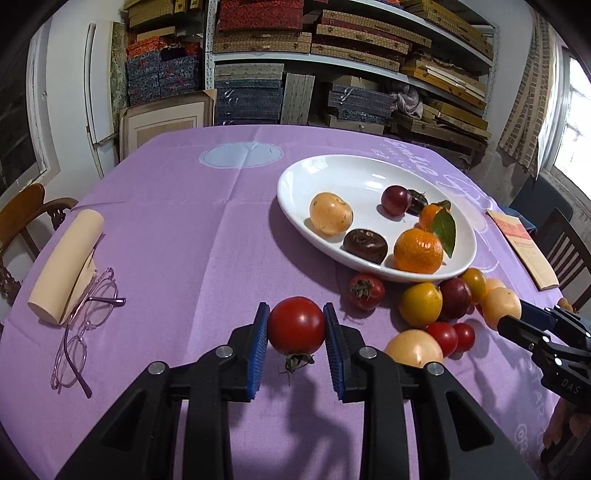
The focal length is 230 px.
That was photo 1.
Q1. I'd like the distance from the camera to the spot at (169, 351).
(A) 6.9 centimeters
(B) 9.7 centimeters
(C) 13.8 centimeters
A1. (C) 13.8 centimeters

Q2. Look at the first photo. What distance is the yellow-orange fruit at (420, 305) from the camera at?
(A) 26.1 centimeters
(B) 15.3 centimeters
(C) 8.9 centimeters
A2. (B) 15.3 centimeters

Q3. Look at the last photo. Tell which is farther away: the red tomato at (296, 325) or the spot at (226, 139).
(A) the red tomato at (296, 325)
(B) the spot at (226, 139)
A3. (B) the spot at (226, 139)

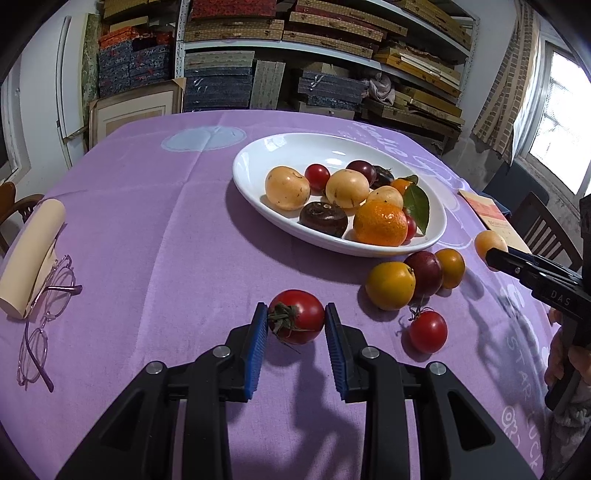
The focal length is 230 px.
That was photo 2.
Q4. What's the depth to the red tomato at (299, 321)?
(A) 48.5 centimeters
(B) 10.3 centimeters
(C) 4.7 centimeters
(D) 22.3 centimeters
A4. (B) 10.3 centimeters

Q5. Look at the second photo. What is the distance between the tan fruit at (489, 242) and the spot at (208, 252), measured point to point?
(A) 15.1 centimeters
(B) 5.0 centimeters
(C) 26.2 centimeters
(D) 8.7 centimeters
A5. (C) 26.2 centimeters

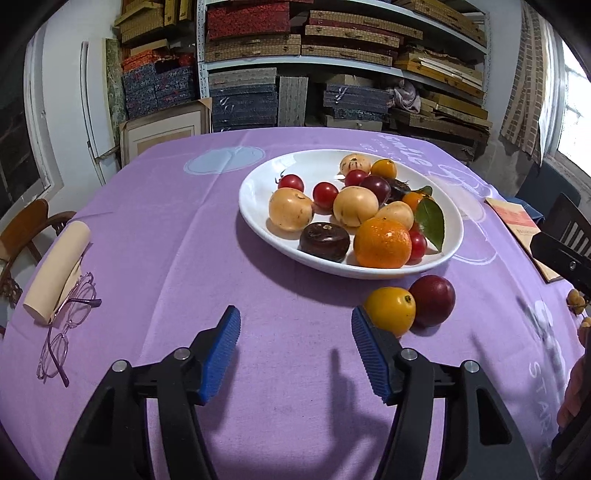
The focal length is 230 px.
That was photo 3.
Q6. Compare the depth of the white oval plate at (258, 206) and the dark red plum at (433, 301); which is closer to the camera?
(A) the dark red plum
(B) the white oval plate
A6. (A) the dark red plum

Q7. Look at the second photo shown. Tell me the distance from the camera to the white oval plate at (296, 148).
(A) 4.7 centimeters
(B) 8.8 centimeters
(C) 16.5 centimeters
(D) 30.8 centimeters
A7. (D) 30.8 centimeters

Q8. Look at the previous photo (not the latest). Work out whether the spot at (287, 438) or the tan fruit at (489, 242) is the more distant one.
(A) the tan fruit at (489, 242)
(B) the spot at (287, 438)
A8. (A) the tan fruit at (489, 242)

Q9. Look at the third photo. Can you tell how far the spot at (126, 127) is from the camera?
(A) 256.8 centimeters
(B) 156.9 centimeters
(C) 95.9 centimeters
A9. (C) 95.9 centimeters

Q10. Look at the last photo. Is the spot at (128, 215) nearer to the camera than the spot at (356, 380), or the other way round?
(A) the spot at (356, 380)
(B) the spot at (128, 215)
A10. (A) the spot at (356, 380)

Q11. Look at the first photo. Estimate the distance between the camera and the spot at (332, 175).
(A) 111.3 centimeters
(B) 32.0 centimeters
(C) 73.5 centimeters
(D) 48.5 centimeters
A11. (B) 32.0 centimeters

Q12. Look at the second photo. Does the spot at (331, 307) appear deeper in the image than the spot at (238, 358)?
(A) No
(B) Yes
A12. (B) Yes

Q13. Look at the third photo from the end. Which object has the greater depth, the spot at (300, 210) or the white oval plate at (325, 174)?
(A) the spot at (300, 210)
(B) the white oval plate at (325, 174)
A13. (B) the white oval plate at (325, 174)

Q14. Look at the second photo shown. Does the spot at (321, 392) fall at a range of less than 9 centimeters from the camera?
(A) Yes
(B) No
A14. (B) No

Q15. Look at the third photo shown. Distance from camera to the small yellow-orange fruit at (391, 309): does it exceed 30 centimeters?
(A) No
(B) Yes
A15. (A) No

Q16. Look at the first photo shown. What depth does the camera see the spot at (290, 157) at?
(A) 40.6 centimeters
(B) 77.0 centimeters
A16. (A) 40.6 centimeters

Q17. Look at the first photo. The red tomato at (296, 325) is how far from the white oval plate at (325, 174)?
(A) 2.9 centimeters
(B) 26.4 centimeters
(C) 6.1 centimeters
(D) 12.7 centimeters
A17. (B) 26.4 centimeters

